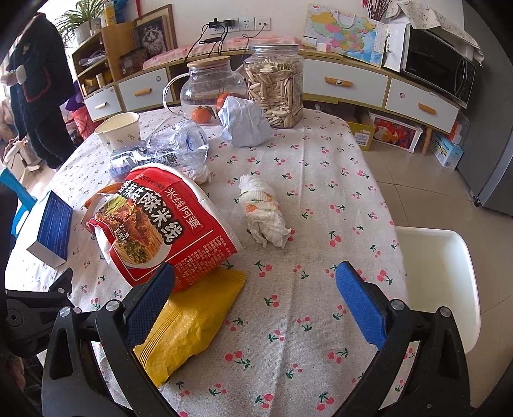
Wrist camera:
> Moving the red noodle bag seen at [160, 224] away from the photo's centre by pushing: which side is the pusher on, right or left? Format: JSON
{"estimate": "right"}
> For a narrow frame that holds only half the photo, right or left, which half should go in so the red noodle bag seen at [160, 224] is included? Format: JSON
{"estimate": "left"}
